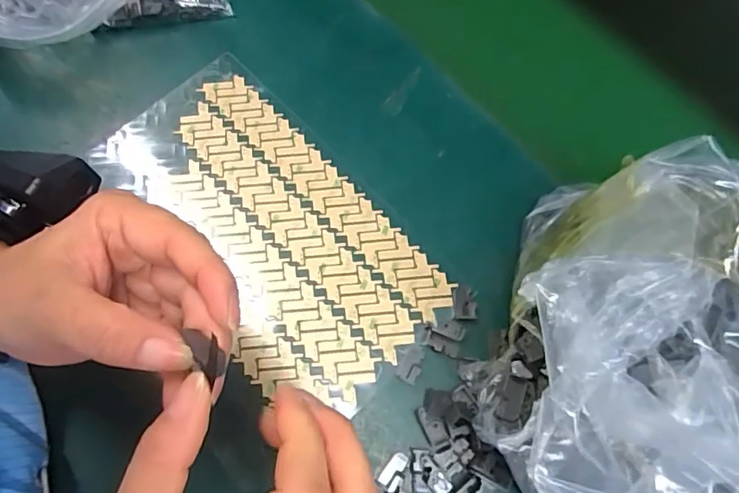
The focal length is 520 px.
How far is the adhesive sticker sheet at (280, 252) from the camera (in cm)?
34.5
